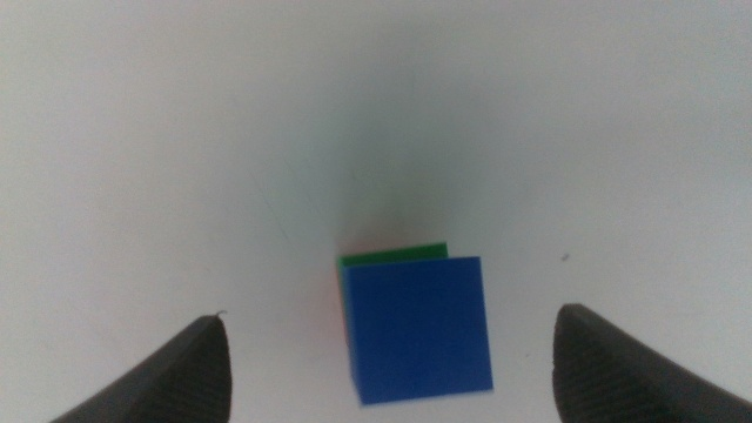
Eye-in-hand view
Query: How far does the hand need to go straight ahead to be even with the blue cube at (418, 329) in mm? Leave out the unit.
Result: 79
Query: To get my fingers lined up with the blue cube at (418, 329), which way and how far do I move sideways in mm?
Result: 13 right
